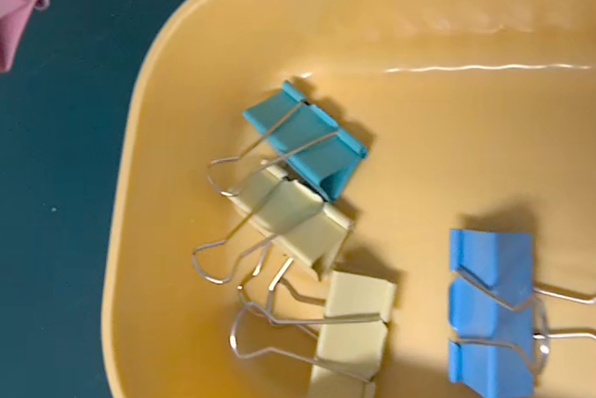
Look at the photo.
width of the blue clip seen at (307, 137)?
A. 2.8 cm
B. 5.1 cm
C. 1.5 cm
A.
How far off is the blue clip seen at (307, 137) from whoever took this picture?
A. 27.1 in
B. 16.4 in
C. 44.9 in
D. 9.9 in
D.
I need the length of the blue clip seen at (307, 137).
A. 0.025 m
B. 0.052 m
B.
